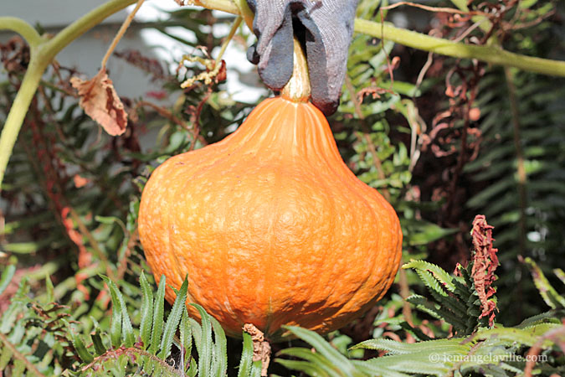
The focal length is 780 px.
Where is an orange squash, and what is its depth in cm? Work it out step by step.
Position in the image: (272, 224)
Edge pixels: (144, 189), (398, 262)
Span in the image = sqrt((398 - 144)**2 + (262 - 189)**2) = 264 px
Actual span ~ 18.8 cm
Distance = focal length * actual span / span in the image = 780 * 18.8 / 264 = 55.5 cm
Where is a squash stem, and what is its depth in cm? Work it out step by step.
Position in the image: (298, 78)
Edge pixels: (295, 38), (296, 101)
Span in the image = sqrt((296 - 295)**2 + (101 - 38)**2) = 63 px
Actual span ~ 5.0 cm
Distance = focal length * actual span / span in the image = 780 * 5.0 / 63 = 61.9 cm
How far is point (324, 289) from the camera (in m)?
0.553
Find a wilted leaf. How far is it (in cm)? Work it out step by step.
Position in the image: (102, 102)
Edge pixels: (77, 77), (122, 132)
Span in the image = sqrt((122 - 77)**2 + (132 - 77)**2) = 71 px
Actual span ~ 6.2 cm
Distance = focal length * actual span / span in the image = 780 * 6.2 / 71 = 68.1 cm
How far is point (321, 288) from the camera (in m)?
0.551
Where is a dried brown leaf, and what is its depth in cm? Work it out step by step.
Position in the image: (484, 265)
Edge pixels: (480, 214), (489, 325)
Span in the image = sqrt((489 - 480)**2 + (325 - 214)**2) = 111 px
Actual span ~ 7.4 cm
Distance = focal length * actual span / span in the image = 780 * 7.4 / 111 = 52.0 cm
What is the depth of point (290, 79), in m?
0.608
